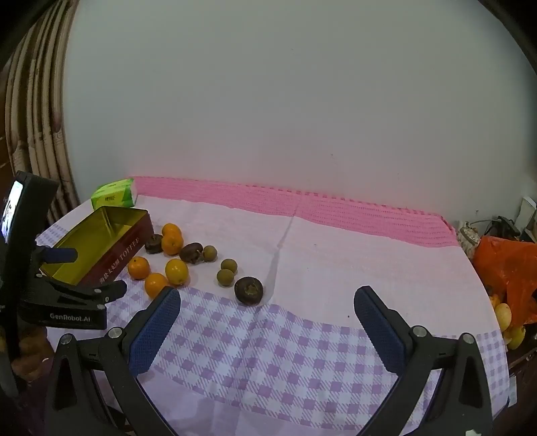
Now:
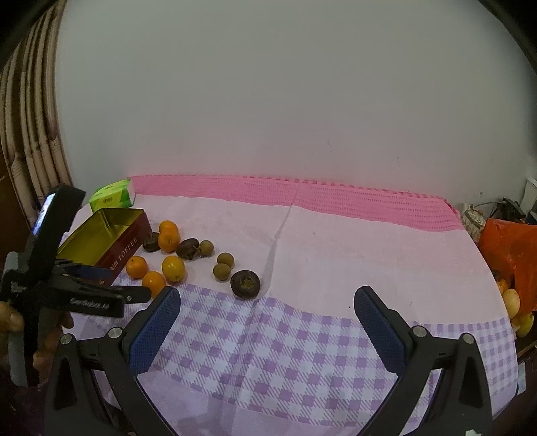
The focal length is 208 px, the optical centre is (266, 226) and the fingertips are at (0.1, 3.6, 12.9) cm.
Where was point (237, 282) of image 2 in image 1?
[241, 288]
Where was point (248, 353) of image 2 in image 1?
[252, 358]
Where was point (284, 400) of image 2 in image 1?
[286, 403]
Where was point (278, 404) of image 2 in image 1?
[281, 407]
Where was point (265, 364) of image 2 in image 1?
[268, 368]
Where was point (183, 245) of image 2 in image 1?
[187, 249]
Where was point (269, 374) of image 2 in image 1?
[272, 378]
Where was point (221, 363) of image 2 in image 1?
[224, 366]
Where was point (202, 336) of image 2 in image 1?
[205, 340]
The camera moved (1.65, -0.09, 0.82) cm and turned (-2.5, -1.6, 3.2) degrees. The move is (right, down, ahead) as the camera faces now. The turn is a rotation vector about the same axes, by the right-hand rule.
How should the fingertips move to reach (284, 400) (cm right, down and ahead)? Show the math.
Match in image 1: (286, 403)
Lens distortion: too large to triangulate
Depth by eye: about 14.9 cm
Right of the camera: about 1.8 cm
Down from the camera: about 16.9 cm
From the fingertips = (right, down, depth) - fingertips = (1.8, 16.9, 14.9) - (0.1, 3.6, 12.9) = (1.7, 13.3, 2.0) cm
If I closed now, would that point be between the fingertips? no
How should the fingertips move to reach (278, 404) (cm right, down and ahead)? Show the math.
Match in image 1: (281, 407)
Lens distortion: too large to triangulate
Depth by eye: about 14.4 cm
Right of the camera: about 1.1 cm
Down from the camera: about 17.1 cm
From the fingertips = (right, down, depth) - fingertips = (1.1, 17.1, 14.4) - (0.1, 3.6, 12.9) = (1.0, 13.5, 1.5) cm
If I closed now, would that point be between the fingertips? no
